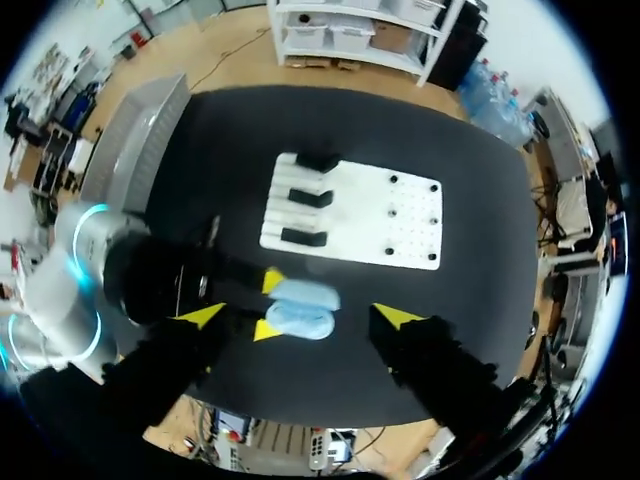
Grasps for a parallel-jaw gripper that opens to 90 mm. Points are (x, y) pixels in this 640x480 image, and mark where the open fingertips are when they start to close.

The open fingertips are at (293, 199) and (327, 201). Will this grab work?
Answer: No

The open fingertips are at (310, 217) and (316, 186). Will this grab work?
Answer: Yes

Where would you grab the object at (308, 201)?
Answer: [[308, 214], [312, 189]]

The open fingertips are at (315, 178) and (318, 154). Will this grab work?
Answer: Yes

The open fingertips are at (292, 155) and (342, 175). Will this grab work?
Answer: Yes

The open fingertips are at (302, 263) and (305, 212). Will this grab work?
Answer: No

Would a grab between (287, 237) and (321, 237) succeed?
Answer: No

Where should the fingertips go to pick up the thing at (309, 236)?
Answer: [[279, 235], [330, 243]]

